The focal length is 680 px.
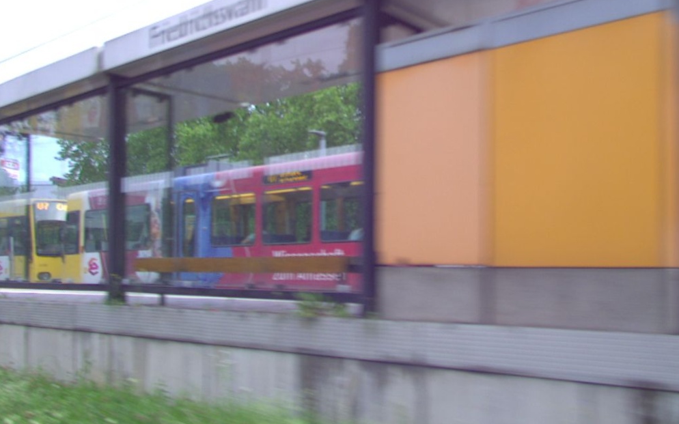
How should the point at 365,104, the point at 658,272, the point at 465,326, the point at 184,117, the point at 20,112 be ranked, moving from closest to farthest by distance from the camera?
the point at 658,272
the point at 465,326
the point at 365,104
the point at 20,112
the point at 184,117

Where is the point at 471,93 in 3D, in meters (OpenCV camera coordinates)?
(0.86, -0.74, 4.38)

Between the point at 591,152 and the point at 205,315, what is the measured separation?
3.68 meters

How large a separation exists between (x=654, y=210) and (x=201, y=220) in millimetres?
13182

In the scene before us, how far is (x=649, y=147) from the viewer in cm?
354

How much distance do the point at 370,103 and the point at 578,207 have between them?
5.78 ft

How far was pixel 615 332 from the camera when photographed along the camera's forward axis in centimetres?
353

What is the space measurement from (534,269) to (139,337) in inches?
171

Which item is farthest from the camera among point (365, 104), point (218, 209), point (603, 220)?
point (218, 209)

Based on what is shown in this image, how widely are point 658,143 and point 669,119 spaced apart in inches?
5.1

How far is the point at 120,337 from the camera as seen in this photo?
7022 millimetres

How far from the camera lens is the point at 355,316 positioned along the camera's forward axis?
4.85 metres

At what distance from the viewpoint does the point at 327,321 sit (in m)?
5.06

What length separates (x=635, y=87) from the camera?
3.61m

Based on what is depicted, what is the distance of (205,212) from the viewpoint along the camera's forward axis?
1582 centimetres

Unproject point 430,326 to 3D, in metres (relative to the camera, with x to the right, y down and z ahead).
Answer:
(0.60, 0.73, 4.37)

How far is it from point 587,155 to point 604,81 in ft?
1.33

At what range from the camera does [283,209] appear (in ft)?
57.2

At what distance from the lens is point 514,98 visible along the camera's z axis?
4117 mm

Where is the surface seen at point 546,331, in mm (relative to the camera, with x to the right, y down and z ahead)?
(1189, 668, 3792)

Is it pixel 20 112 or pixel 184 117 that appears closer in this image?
pixel 20 112

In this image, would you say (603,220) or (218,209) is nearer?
(603,220)
